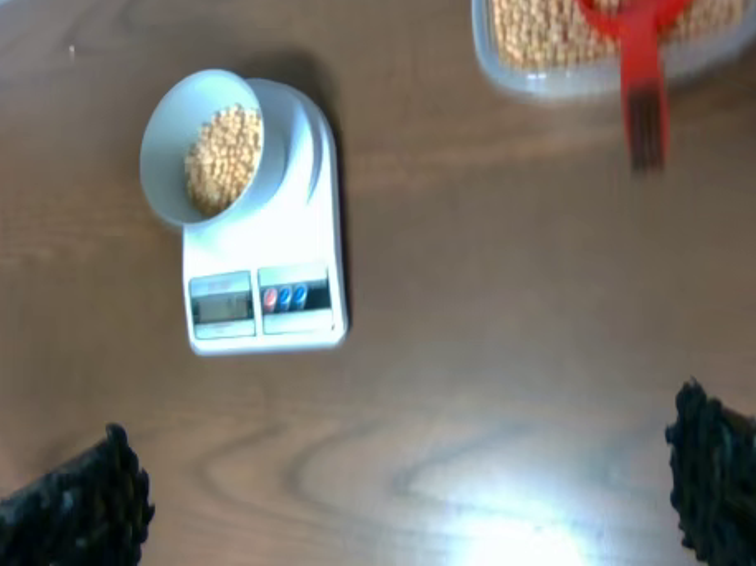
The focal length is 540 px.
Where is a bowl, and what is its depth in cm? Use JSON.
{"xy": [215, 89], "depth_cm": 41.5}
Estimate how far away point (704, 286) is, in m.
0.331
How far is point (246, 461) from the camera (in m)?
0.453
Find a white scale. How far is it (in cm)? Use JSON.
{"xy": [263, 261], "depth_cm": 43.9}
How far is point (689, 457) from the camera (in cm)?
8.3
